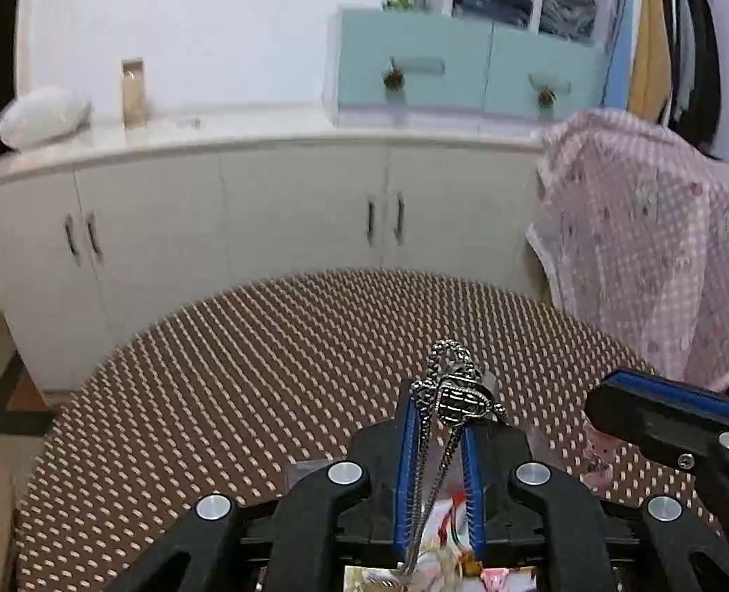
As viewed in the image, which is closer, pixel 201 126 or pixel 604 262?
pixel 604 262

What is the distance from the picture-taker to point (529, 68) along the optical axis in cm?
92.6

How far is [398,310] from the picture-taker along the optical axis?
0.432 meters

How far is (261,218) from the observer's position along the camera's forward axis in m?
0.937

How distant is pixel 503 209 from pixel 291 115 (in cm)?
61.8

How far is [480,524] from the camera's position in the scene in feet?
0.216

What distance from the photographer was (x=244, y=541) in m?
0.067

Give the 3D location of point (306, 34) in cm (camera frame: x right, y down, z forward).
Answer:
(-20.4, -77.5, 110.8)

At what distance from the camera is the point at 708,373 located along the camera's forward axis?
81.2 centimetres

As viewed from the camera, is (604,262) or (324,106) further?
(324,106)

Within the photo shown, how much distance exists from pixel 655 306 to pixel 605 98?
64.8 cm

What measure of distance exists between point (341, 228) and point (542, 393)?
72.6cm

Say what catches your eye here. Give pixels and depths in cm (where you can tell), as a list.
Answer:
- tabletop (229, 384): 33.7 cm
- shiny twisted-metal chain (445, 404)

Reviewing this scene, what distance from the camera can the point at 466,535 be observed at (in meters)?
0.223

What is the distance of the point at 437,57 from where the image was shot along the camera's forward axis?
89.1cm

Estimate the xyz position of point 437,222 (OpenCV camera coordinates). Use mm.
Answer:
(175, -178, 1018)

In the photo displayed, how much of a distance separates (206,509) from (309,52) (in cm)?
132.6

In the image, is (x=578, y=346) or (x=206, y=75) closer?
(x=578, y=346)
